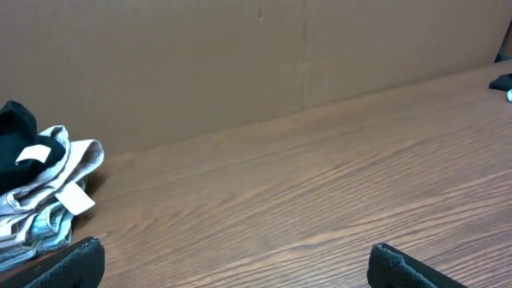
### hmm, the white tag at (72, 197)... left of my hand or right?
left

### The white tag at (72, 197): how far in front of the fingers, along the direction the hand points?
10.1 inches

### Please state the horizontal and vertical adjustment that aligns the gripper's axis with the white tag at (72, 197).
left 9.3 inches and down 6.1 inches

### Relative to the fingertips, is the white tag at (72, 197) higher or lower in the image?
higher

